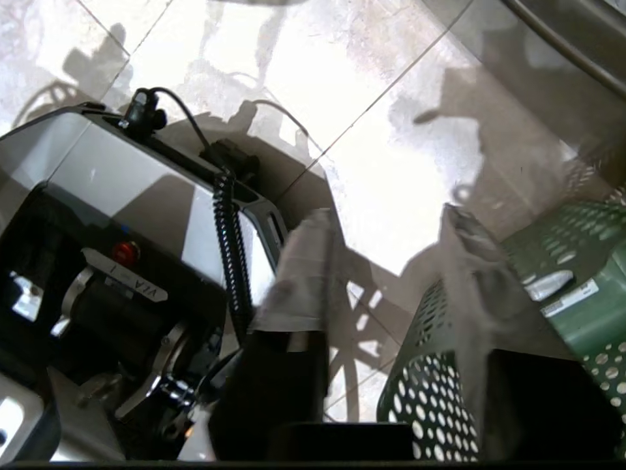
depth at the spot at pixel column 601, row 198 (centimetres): 54
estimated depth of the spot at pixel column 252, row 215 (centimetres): 46
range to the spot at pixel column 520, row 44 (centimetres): 53
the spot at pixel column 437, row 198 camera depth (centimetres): 62
